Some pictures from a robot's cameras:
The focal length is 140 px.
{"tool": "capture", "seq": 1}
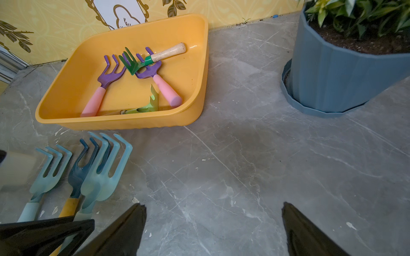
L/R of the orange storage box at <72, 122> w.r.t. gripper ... left
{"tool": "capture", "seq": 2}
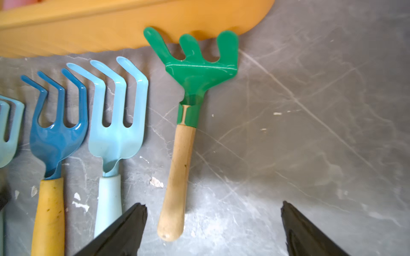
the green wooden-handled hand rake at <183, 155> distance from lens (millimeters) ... 125
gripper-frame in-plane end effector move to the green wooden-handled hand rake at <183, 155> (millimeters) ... left by 22, up by 13
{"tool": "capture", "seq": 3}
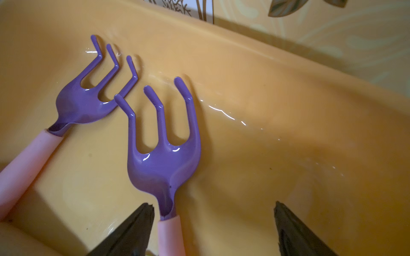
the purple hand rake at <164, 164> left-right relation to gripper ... left
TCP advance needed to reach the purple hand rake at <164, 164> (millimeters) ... 47
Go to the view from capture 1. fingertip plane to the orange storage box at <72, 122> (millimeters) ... 183
